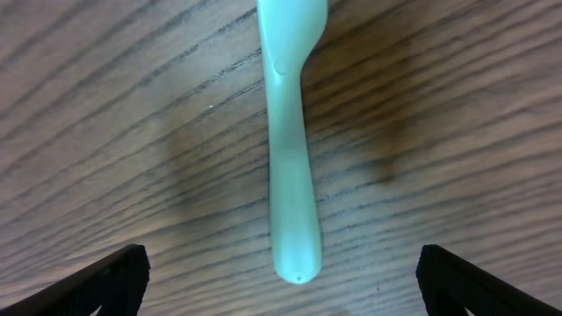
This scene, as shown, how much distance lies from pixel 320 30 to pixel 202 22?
0.131 ft

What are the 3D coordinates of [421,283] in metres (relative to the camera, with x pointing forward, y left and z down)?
(0.094, -0.047, 0.042)

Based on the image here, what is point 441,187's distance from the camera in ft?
0.382

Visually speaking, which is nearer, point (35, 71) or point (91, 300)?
point (91, 300)

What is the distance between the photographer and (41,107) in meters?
0.111

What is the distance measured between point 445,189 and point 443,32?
61mm

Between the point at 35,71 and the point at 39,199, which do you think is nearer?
the point at 35,71

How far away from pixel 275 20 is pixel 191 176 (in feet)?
0.227

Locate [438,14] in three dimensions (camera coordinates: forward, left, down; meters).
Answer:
(0.092, -0.052, -0.046)

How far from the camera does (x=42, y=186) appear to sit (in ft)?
0.410

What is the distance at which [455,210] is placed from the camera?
120mm

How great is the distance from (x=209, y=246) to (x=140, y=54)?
8.7 cm

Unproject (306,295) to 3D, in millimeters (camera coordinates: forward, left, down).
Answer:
(144, -14, 70)

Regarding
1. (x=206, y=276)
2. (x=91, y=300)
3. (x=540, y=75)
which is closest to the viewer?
(x=91, y=300)

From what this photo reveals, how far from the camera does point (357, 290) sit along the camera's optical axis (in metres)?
0.141

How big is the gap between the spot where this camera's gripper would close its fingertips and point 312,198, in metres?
0.032

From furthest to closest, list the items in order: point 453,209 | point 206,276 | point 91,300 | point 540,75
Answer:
point 206,276
point 453,209
point 540,75
point 91,300

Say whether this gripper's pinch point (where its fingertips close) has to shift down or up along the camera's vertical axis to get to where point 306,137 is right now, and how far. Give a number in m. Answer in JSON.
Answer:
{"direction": "up", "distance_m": 0.042}

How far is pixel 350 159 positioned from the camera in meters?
0.113

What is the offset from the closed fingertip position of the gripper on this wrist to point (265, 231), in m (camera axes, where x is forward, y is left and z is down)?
(0.035, 0.006, -0.001)

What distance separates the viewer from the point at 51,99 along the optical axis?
10.9 centimetres

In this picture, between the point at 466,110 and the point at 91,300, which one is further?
the point at 466,110

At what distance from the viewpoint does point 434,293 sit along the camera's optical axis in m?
0.085

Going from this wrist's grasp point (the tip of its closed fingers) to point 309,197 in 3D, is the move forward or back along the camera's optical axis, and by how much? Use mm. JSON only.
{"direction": "forward", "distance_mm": 21}

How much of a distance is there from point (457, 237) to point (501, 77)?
0.069 metres

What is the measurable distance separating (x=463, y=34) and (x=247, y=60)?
0.239 ft

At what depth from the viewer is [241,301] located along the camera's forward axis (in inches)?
5.81
